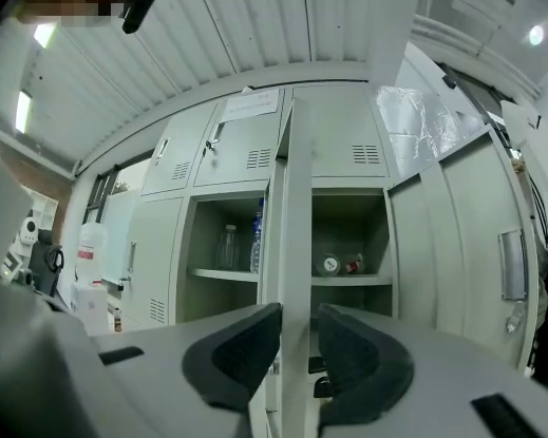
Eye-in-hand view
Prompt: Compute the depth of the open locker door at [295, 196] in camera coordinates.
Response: 12.4 cm

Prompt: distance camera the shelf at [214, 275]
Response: 42.2 cm

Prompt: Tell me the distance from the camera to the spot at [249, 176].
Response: 42.9 cm

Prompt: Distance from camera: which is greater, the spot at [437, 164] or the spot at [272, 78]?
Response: the spot at [272, 78]

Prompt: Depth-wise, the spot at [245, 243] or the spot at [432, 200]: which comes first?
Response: the spot at [432, 200]

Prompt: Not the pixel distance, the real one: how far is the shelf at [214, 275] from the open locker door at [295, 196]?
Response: 39.0 cm

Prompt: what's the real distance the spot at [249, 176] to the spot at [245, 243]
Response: 33.4 cm

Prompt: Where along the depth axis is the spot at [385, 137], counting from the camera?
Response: 36.1 cm

